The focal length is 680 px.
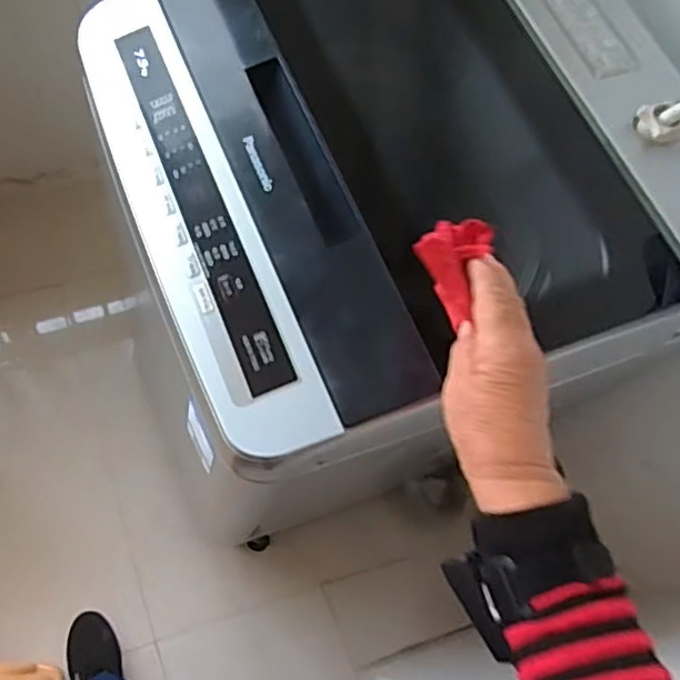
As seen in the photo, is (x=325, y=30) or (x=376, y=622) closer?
(x=325, y=30)

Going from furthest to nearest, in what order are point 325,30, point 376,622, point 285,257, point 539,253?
point 376,622 → point 325,30 → point 539,253 → point 285,257

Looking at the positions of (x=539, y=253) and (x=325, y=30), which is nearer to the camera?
(x=539, y=253)

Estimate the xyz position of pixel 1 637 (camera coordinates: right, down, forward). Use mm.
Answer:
(-653, 574, 1200)

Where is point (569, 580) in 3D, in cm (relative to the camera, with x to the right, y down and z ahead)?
(12.2, 13.5, 41.1)

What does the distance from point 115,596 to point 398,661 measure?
56.2 cm

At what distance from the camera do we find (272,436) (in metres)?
0.586

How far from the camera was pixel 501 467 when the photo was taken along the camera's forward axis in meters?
0.442

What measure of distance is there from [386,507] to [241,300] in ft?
2.797

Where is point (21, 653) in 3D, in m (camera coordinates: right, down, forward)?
(-0.607, 0.598, 1.192)

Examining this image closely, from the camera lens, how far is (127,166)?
64.9cm

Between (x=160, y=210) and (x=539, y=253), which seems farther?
(x=539, y=253)

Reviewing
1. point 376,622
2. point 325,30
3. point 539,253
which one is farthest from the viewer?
point 376,622

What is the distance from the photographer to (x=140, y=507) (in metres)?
1.332

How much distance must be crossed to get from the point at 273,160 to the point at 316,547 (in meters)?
0.918

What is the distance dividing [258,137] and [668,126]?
0.393 m

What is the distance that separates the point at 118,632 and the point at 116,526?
0.661 feet

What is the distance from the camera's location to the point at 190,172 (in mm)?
654

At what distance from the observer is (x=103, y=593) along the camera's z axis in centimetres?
127.2

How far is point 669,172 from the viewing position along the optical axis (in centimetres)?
80.7

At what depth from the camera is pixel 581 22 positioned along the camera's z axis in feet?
2.598

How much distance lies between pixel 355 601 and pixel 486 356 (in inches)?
40.52

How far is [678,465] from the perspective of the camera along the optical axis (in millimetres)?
1046
